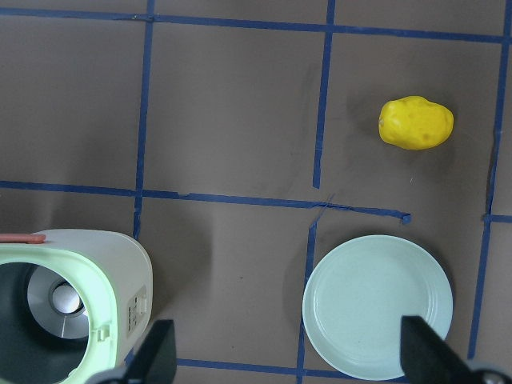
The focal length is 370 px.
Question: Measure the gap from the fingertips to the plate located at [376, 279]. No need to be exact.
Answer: Roughly 38 cm.

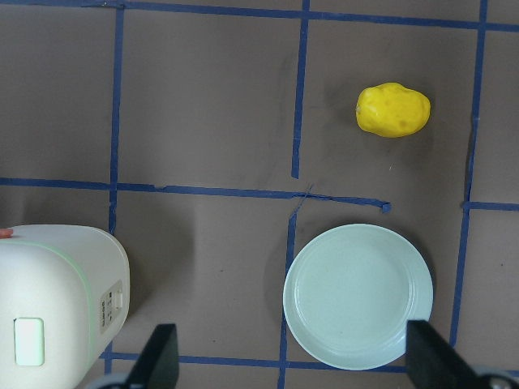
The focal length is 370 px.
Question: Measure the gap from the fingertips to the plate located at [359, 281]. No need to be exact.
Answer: Roughly 38 cm.

